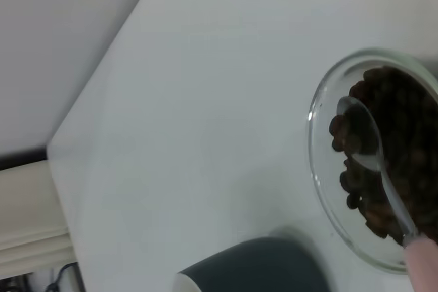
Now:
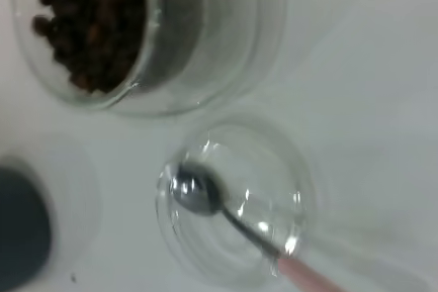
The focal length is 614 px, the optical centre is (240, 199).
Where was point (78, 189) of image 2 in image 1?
[359, 275]
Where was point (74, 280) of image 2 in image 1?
out of view
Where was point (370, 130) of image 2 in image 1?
out of view
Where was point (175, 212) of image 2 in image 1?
out of view
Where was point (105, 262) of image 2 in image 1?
out of view
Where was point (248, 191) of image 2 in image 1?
out of view
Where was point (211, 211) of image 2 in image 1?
out of view
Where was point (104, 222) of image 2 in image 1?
out of view
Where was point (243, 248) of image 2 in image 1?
out of view
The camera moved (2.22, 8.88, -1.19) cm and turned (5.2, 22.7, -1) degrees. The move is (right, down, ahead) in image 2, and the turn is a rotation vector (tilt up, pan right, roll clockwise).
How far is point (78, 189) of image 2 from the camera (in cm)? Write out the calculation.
Same point in image 1: (359, 275)
Lens distortion: small
Corrected for the turn = (359, 275) rotated by (-5.2, -22.7, 1) degrees = (110, 333)
Parallax in y = 333 − 189 = 144 px
Pixels from centre = 333 − 199 = 134 px
Depth = (focal length × move down − pixels from centre × move ahead) ÷ parallax = (614 × 8.88 − 134 × (-1.19)) ÷ 144 = (5452.32 − (-159.46)) ÷ 144 = 5611.78 ÷ 144 = 39.0 cm
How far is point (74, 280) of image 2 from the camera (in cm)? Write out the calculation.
Same point in image 1: out of view, so can't triangulate
Depth by eye ≈ 41.0 cm
